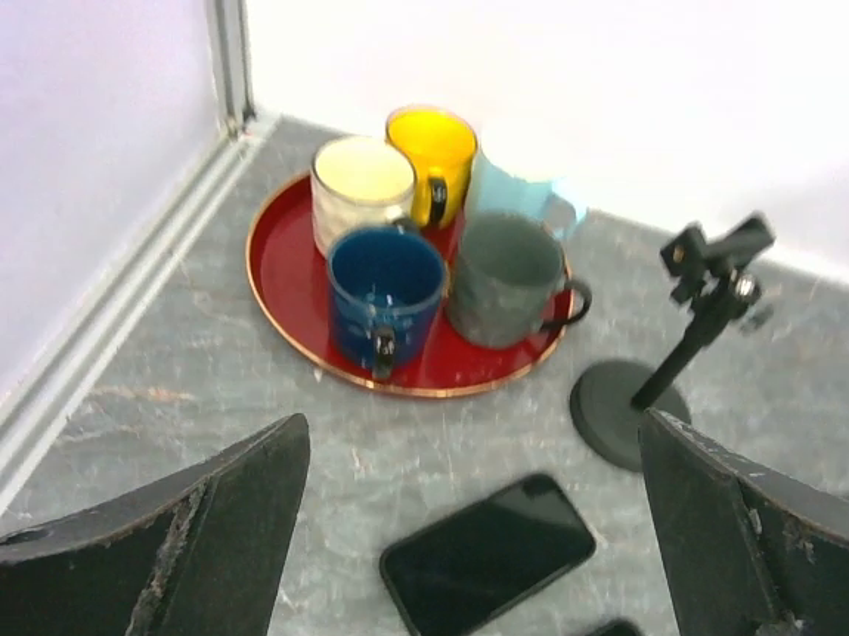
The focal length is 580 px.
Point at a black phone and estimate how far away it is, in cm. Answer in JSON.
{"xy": [487, 557], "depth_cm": 40.4}
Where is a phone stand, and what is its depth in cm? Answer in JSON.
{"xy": [614, 390], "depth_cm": 50.8}
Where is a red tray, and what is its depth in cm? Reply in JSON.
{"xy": [284, 258], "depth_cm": 52.6}
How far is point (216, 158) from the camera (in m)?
0.628
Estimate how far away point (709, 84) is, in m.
0.599
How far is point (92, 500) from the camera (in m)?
0.372
